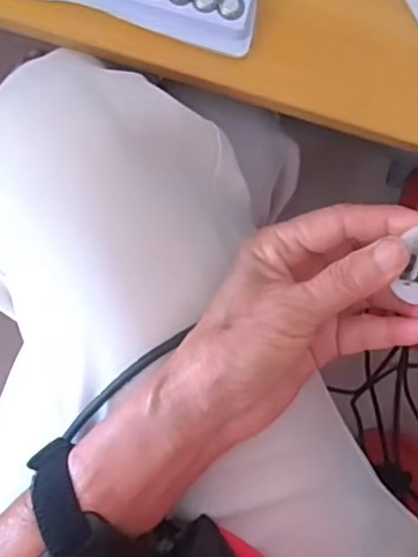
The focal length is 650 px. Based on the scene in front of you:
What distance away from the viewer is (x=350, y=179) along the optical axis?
2.686 ft

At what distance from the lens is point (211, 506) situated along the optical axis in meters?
0.319

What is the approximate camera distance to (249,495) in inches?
12.82

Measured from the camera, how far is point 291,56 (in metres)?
0.309

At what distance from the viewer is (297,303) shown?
0.263 meters

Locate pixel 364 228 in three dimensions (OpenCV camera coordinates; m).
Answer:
(0.066, -0.021, 0.273)

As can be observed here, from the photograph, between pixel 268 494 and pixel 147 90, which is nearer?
pixel 147 90

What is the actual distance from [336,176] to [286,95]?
20.80 inches

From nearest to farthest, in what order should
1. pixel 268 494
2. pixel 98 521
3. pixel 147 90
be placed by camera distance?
pixel 98 521 → pixel 147 90 → pixel 268 494

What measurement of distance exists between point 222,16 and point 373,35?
7.2 centimetres

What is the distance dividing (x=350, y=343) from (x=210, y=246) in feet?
0.262

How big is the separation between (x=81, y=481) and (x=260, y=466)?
10.0cm

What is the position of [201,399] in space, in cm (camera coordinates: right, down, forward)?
(-0.3, 5.0, 26.4)

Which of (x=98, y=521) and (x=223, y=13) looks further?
(x=223, y=13)

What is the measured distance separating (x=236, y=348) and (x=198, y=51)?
0.141 meters

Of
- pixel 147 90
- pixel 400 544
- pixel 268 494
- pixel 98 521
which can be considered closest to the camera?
pixel 98 521

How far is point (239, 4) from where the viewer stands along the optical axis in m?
0.297

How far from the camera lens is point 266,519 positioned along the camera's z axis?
32.7 centimetres

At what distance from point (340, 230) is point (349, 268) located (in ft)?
0.076

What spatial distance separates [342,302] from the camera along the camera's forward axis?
0.859ft

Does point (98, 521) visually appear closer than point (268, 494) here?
Yes

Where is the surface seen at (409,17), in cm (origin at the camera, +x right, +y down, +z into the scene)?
(9.4, -12.1, 30.3)

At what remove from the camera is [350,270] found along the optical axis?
0.261 meters
